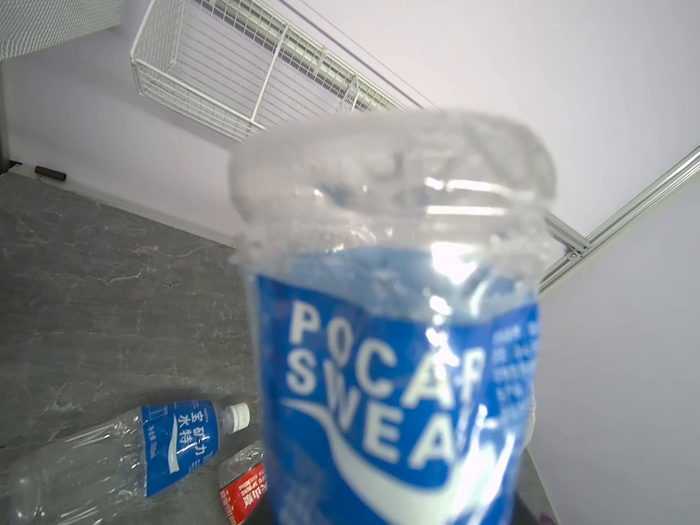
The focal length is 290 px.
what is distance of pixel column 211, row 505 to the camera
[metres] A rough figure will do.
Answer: 0.38 m
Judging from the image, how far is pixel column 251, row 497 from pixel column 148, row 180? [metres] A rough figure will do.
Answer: 0.53 m
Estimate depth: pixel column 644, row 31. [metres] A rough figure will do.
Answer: 0.45 m
